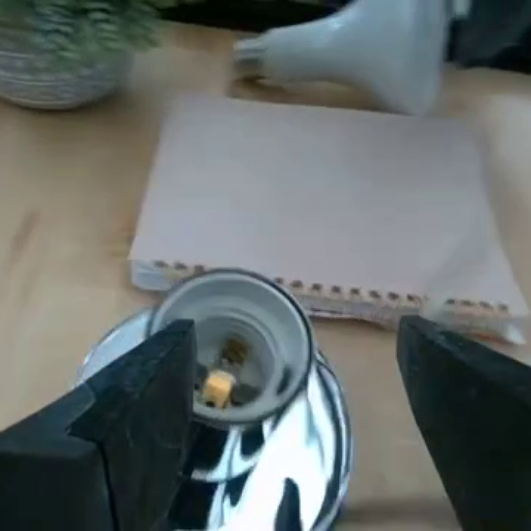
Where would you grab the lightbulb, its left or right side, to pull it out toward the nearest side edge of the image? right
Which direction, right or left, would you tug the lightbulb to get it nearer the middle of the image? left
